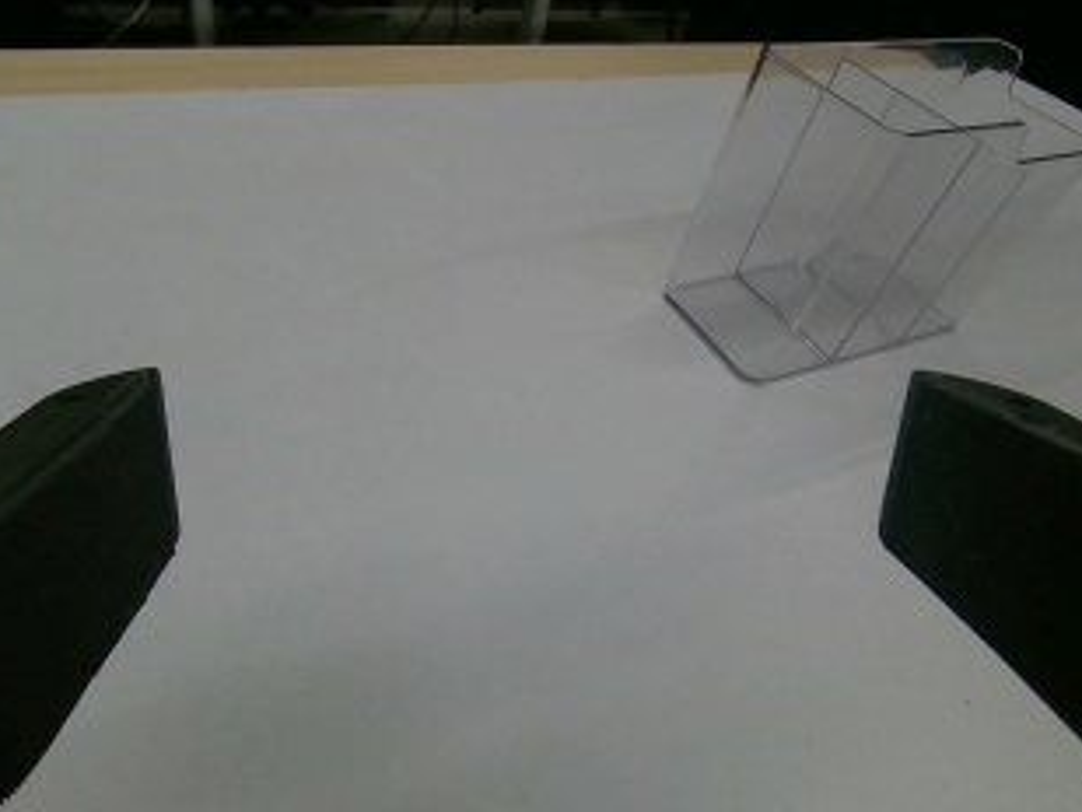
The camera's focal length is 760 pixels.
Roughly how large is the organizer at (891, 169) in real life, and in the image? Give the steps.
Real size ≈ 15.9 cm
Edge pixels: (719, 353), (983, 40)
Size in pixels = √((983 - 719)² + (353 - 40)²) = 409 px
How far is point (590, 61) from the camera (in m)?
0.529
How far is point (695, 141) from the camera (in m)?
0.421
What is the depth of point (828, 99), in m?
0.226
